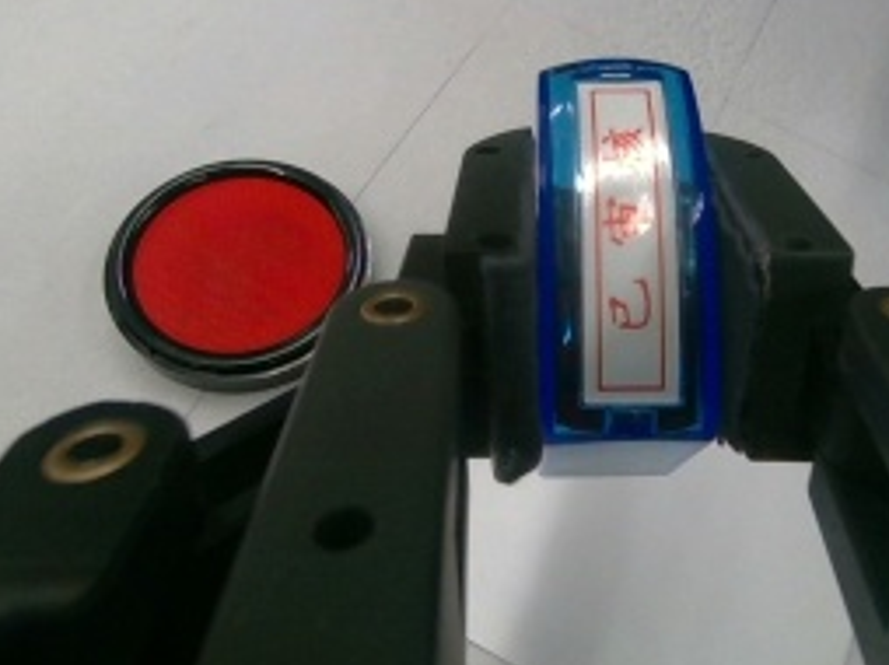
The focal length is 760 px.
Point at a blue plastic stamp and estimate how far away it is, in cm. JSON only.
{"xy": [628, 299], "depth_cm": 9.6}
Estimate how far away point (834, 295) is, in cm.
8.5
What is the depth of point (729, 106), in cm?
29.0
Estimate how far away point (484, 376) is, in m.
0.090
